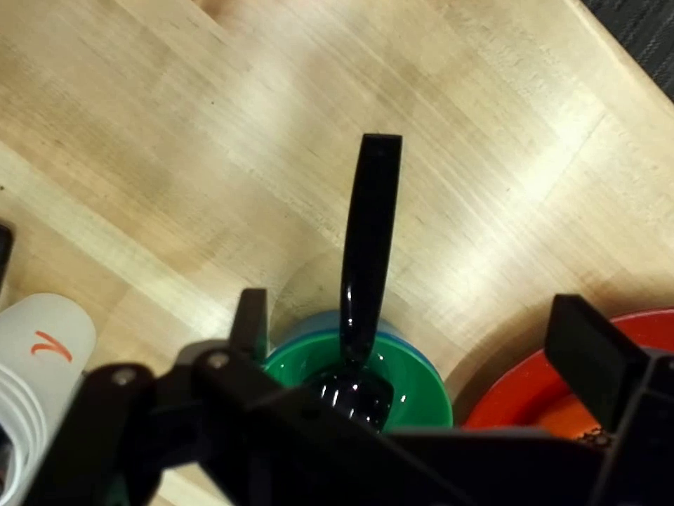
Operator: depth of the black spoon at pixel (370,239)
Answer in a sentence.
Robot: That's 0.233 m.
Operator: depth of the tabletop at pixel (146,140)
Answer in a sentence.
Robot: That's 0.295 m.
Operator: depth of point (323,154)
Answer in a sentence.
Robot: That's 0.299 m.
Operator: depth of point (456,292)
Answer in a sentence.
Robot: That's 0.330 m.
Operator: depth of the green bowl at pixel (420,393)
Answer in a sentence.
Robot: That's 0.318 m.
